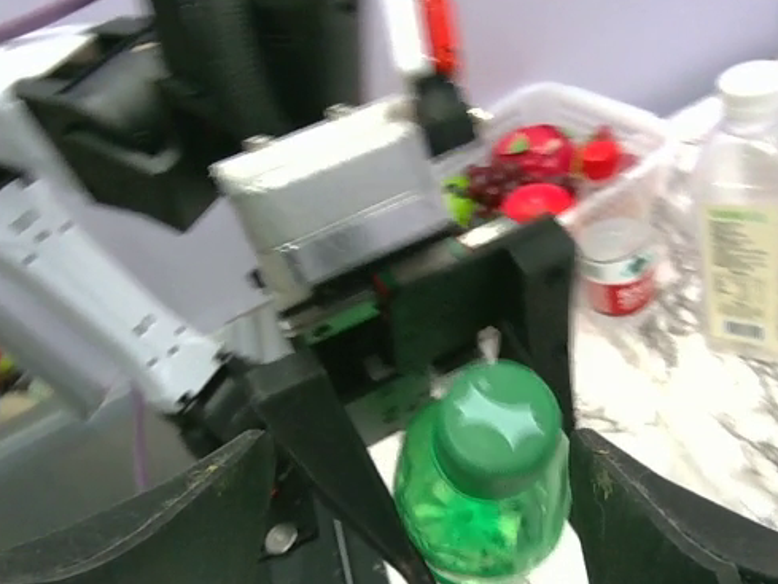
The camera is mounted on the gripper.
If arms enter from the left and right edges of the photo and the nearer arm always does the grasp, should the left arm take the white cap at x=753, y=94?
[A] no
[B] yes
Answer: [A]
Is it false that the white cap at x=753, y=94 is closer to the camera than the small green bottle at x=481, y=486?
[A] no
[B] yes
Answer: [B]
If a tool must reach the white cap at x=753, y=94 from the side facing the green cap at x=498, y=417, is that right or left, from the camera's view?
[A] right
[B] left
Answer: [B]
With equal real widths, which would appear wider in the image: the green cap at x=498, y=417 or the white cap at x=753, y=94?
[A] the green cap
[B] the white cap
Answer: [A]
